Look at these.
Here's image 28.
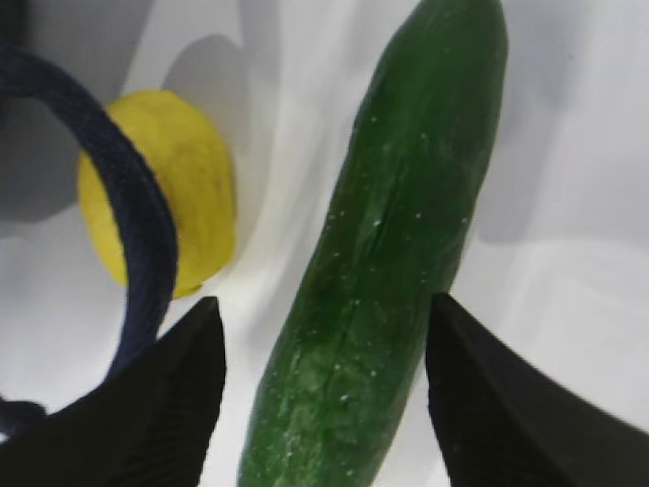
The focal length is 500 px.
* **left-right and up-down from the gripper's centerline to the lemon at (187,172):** 4.8 centimetres left, 1.4 centimetres up.
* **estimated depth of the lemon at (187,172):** 18.6 centimetres.
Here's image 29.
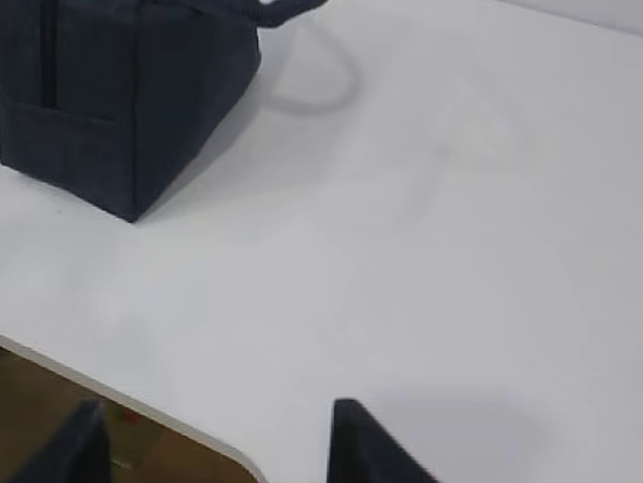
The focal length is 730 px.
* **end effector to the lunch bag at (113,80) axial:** 37.8 centimetres.
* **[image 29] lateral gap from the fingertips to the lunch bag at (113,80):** 5.6 centimetres left.
